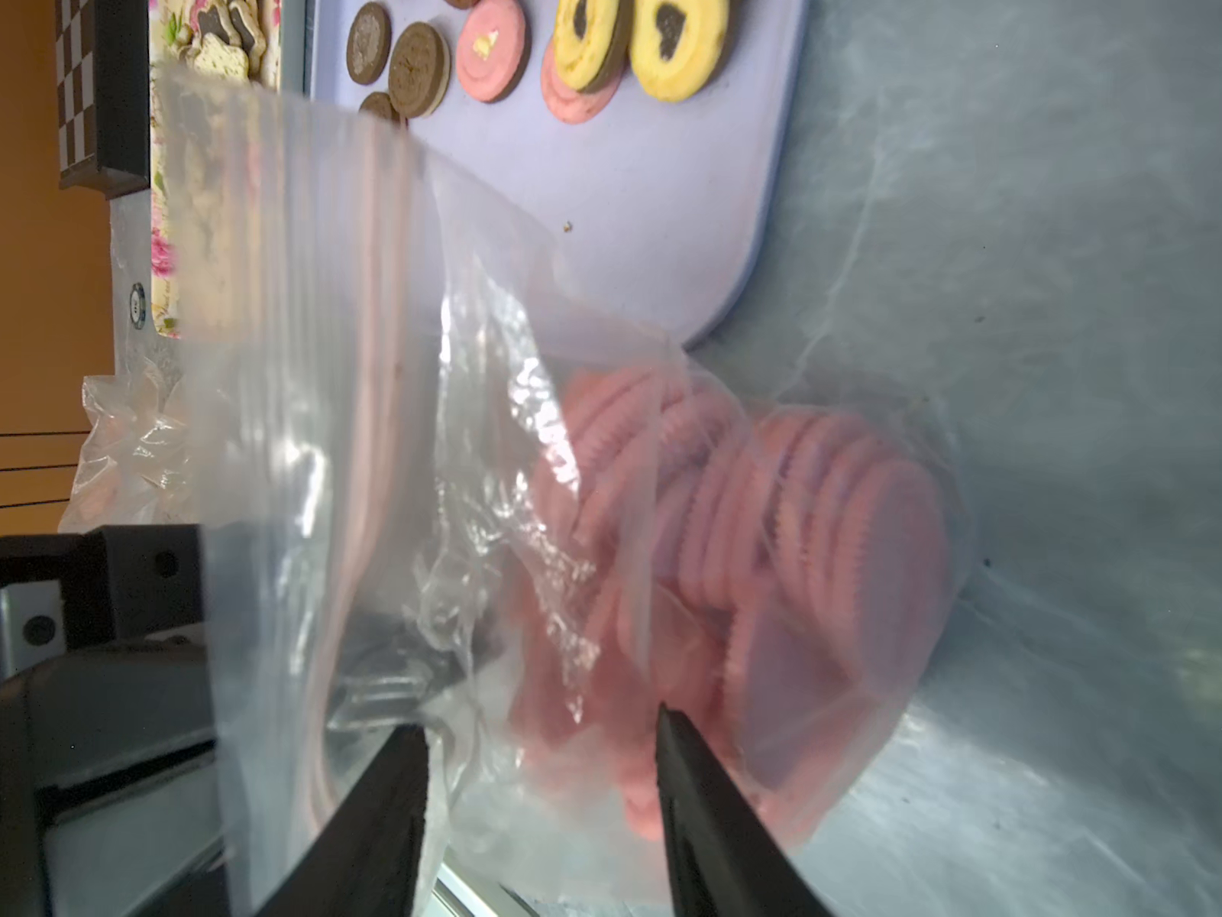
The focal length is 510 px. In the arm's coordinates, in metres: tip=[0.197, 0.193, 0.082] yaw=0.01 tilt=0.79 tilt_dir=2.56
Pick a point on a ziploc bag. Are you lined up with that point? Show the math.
Ziploc bag: pixel (729, 568)
Going straight down, the gripper lands at: (702, 623)
Error right in the picture ~ 0.023 m
Error up in the picture ~ 0.029 m
Picture right, in the arm's axes = (cos(yaw), sin(yaw)) = (cos(0.01), sin(0.01)) = (1.000, 0.010)
Picture up, in the arm's axes = (-sin(yaw), cos(yaw)) = (-0.010, 1.000)
Move = error right * picture right + error up * picture up = 0.023 * (1.000, 0.010) + 0.029 * (-0.010, 1.000) = (0.023, 0.029) m
New position = tip + move = (0.197, 0.193) + (0.023, 0.029) = (0.220, 0.222) m
Length of the move = sqrt(0.023**2 + 0.029**2) = 0.037 m
Lined up (within 0.02 m)? 0.037 >= 0.02, so no
